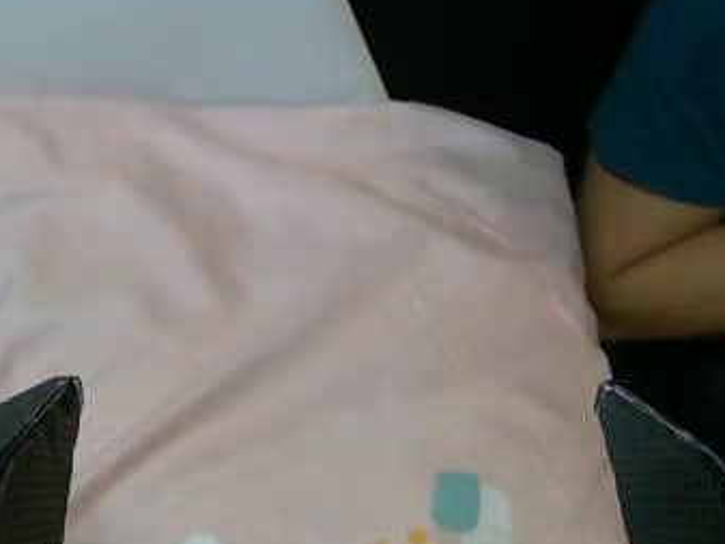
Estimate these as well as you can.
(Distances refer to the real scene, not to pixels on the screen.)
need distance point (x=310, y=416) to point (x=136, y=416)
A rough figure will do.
It comes to 70 mm.
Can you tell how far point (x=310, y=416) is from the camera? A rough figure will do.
Roughly 351 mm from the viewpoint.
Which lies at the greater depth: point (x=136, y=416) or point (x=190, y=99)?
Point (x=190, y=99) is the farther one.
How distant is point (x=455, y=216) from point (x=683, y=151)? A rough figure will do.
216 mm
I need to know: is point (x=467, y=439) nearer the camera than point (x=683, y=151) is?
yep
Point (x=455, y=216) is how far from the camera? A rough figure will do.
Looks like 425 mm.
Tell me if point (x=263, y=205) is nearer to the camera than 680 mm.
yep
